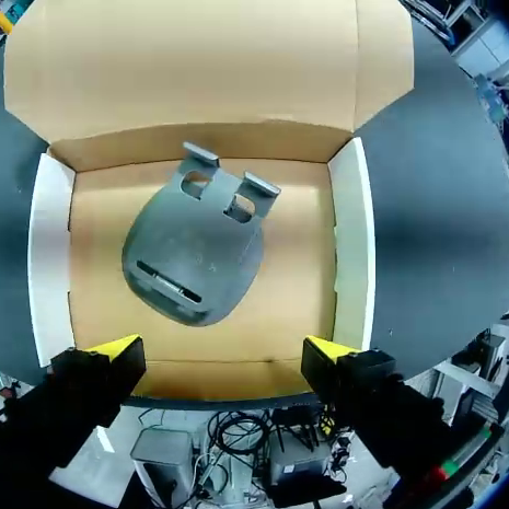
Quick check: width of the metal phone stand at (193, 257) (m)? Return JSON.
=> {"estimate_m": 0.08}
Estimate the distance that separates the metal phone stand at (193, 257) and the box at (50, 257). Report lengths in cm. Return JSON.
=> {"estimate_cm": 10}
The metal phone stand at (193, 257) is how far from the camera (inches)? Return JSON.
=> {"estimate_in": 5}
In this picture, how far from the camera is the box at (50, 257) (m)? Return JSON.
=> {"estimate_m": 0.13}
